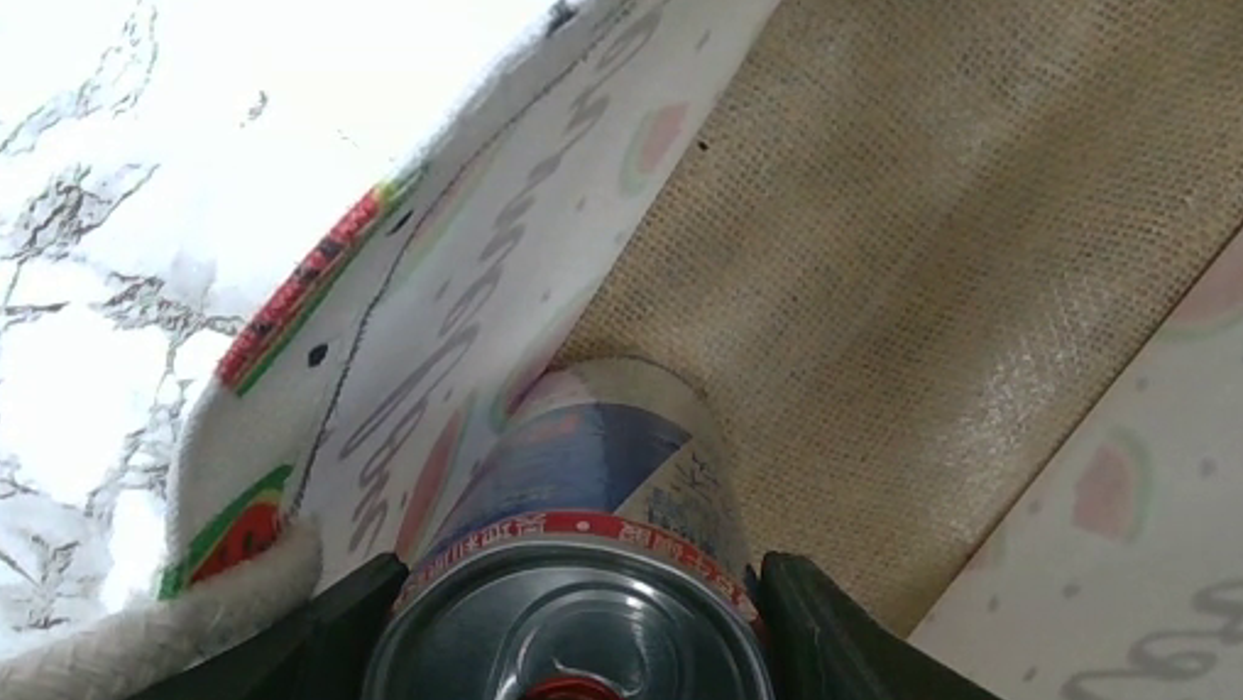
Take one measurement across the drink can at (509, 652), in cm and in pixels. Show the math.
Physical span ≈ 4.6 cm
Edge pixels: (369, 677), (752, 611)
Apparent span = √((752 - 369)² + (677 - 611)²) = 389 px
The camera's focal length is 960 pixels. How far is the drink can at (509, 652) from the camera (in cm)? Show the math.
Depth = focal length · physical span / apparent span = 960 · 4.6 / 389 = 11.4 cm
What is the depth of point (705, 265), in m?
0.227
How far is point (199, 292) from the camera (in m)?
0.236
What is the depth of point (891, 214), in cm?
22.1
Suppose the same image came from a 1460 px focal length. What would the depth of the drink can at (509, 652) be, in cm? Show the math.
Depth = focal length · physical span / apparent span = 1460 · 4.6 / 389 = 17.3 cm
